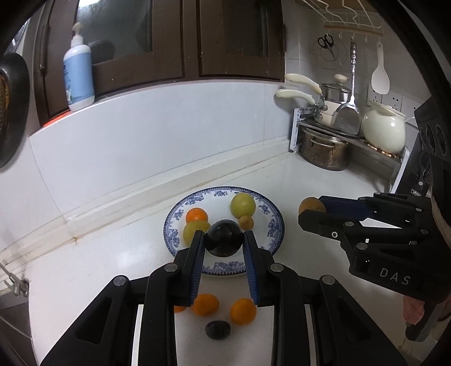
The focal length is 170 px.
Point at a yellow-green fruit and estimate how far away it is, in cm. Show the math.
Position in the image: (243, 203)
Endpoints: (230, 207), (254, 202)
Span in pixels = sqrt((254 - 230)^2 + (207 - 202)^2) = 25 px
True span ≈ 4.6 cm
Distance from the camera = focal length * true span / span in pixels = 170 * 4.6 / 25 = 31.3 cm
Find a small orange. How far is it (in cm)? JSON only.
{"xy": [243, 312], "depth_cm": 16.5}
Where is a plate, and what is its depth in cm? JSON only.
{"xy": [213, 200], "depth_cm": 37.0}
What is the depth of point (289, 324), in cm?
4.5
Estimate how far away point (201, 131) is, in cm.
37.6
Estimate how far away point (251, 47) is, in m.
0.39
